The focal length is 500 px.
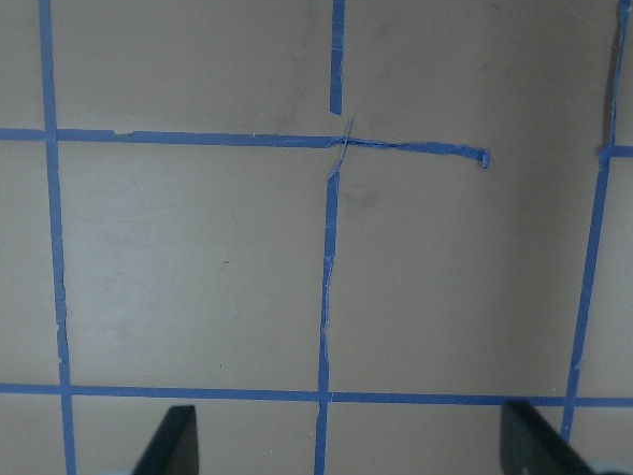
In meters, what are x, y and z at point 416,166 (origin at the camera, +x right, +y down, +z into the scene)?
(0.087, -0.062, 0.437)

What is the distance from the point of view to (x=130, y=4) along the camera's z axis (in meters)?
0.406

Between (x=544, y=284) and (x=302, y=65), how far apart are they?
293mm

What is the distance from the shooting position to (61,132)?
1.391 ft

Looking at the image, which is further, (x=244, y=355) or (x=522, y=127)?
(x=244, y=355)

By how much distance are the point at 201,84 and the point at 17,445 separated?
1.282 feet

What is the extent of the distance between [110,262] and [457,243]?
31.3 cm

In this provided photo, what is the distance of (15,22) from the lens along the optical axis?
0.406 metres

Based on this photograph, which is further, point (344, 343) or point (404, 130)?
point (344, 343)

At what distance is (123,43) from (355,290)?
0.957 feet

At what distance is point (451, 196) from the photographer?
0.443 m

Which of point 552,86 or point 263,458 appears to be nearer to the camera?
point 552,86

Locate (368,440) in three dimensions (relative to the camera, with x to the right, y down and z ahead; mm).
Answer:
(50, 197, 488)

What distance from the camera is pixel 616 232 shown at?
45.3cm

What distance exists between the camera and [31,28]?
40.7 cm

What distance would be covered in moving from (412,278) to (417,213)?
6.1cm

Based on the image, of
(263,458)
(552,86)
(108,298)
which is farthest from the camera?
(263,458)

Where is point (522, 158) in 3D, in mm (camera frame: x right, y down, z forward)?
(180, -69, 438)

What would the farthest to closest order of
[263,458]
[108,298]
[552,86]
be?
[263,458] → [108,298] → [552,86]

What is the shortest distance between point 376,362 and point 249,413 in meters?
0.131

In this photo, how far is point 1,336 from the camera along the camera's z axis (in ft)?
1.504

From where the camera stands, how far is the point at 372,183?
1.441ft

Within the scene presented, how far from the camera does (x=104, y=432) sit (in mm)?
480
